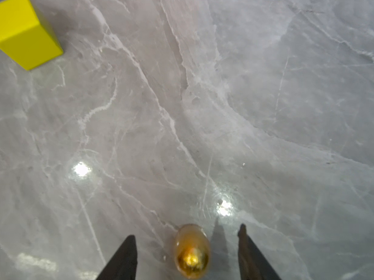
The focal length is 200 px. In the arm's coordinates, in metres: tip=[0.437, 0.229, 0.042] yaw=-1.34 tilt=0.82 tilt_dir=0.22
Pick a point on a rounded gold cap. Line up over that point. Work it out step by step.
Rounded gold cap: at (191, 251)
Where the gripper would land: (189, 245)
Gap right in the picture ≈ 0.001 m
Gap up in the picture ≈ -0.001 m
Picture right, in the arm's axes = (cos(yaw), sin(yaw)) = (cos(-1.34), sin(-1.34)) = (0.229, -0.973)
Picture up, in the arm's axes = (-sin(yaw), cos(yaw)) = (0.973, 0.229)
Move = gap right × picture right + gap up × picture up = 0.001 × (0.229, -0.973) + (-0.001) × (0.973, 0.229) = (-0.001, -0.001) m
New position = tip + move = (0.437, 0.229) + (-0.001, -0.001) = (0.436, 0.228) m
Distance to move = √((-0.001)² + (-0.001)²) = 0.001 m
Already lined up (within 0.02 m)? 0.001 < 0.02, so yes
